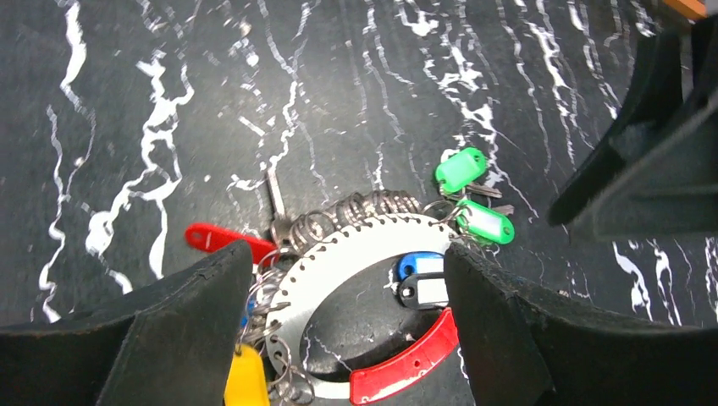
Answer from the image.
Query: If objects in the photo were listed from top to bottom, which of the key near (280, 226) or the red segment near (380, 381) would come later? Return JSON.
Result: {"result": "the red segment"}
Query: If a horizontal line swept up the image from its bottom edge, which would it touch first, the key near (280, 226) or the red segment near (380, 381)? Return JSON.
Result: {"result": "the red segment"}
